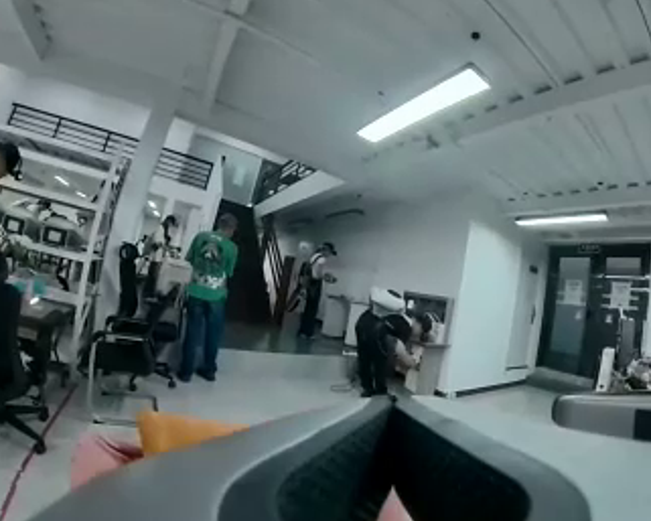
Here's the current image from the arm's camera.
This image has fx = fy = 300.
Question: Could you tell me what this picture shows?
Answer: It shows a wide, tilted view of an indoor workspace with several people, office chairs, shelving, a staircase and bright ceiling lights, with part of a grey gripper-like device up close.

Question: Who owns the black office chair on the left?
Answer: I can't tell from the photo.

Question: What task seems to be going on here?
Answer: People seem to be working around a workshop or lab, with one bending over near a cabinet, but the exact task isn't clear.

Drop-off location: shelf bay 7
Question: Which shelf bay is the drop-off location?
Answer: The drop-off location is shelf bay 7.

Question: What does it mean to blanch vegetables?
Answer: Boiling them briefly, then cooling them in ice water.

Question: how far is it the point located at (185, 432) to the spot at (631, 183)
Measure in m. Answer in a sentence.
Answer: The distance from the point located at (185, 432) to the spot at (631, 183) is 4.27 m.

